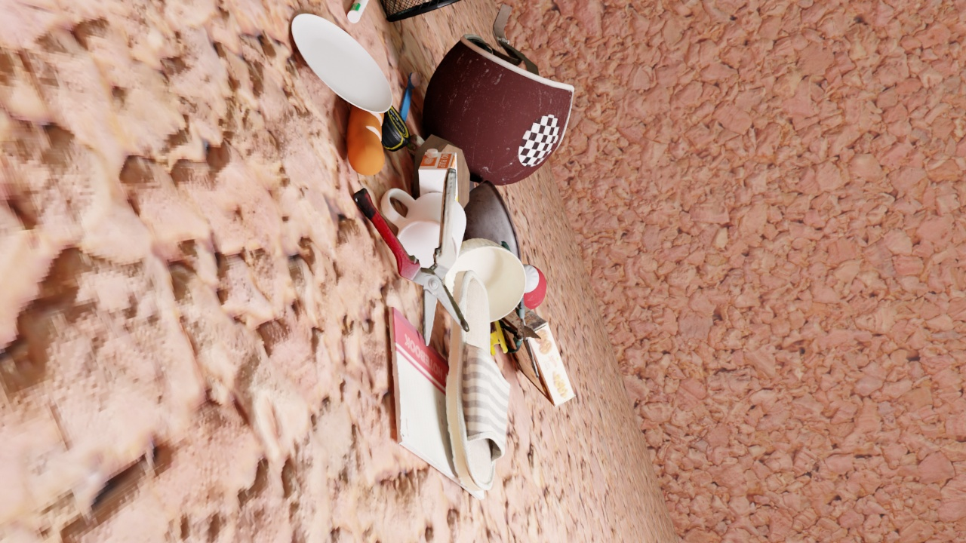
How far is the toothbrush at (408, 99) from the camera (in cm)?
105.9
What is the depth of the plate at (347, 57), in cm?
75.8
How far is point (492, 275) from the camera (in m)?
0.901
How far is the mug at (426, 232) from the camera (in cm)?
82.5
